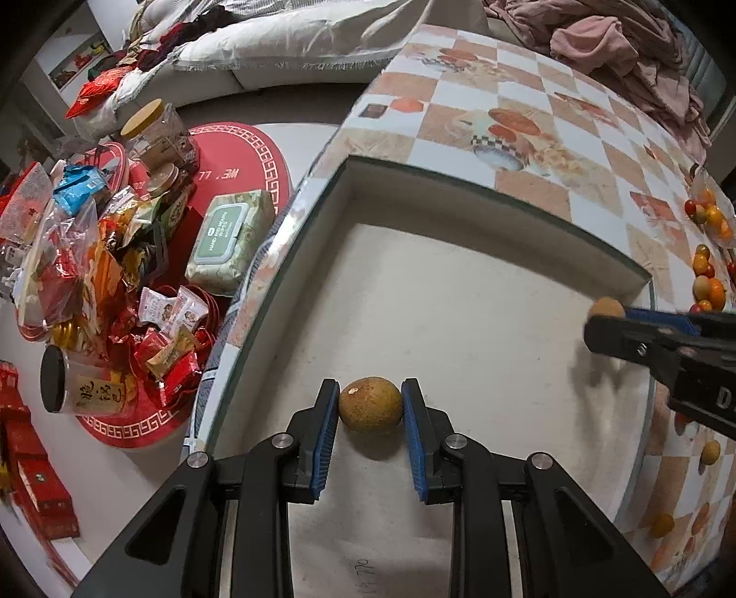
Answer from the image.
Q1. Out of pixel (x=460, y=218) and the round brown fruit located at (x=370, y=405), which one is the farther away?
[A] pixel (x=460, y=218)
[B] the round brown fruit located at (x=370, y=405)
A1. [A] pixel (x=460, y=218)

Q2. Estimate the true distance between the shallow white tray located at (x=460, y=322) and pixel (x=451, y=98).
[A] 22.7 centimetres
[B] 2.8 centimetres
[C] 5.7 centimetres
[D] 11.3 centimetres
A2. [A] 22.7 centimetres

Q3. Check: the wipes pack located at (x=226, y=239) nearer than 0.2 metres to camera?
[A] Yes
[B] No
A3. [B] No

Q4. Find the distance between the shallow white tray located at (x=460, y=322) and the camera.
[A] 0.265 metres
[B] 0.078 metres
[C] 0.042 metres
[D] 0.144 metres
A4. [D] 0.144 metres

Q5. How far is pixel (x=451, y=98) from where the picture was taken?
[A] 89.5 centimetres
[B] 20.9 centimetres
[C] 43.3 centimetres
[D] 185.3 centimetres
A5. [B] 20.9 centimetres

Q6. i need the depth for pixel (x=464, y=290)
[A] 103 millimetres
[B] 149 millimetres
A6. [B] 149 millimetres

